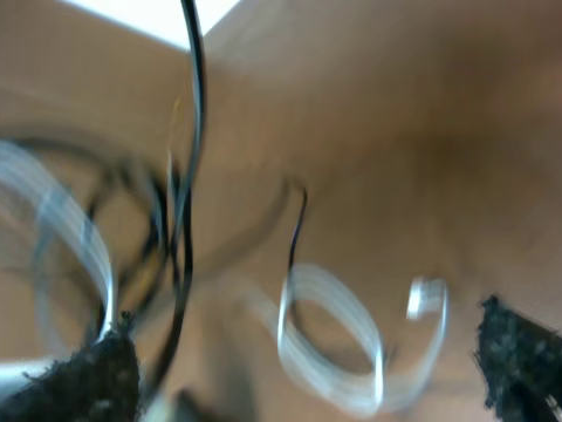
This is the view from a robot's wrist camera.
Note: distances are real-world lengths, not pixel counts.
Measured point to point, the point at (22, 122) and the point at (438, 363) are 919 millimetres apart.
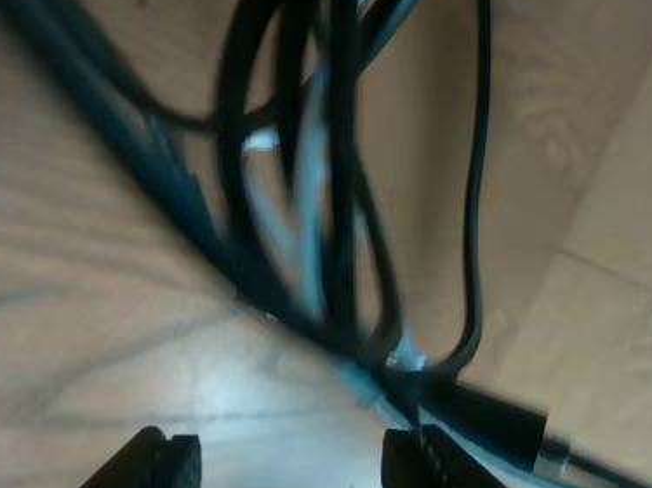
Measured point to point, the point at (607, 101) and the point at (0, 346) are 675 millimetres apart.
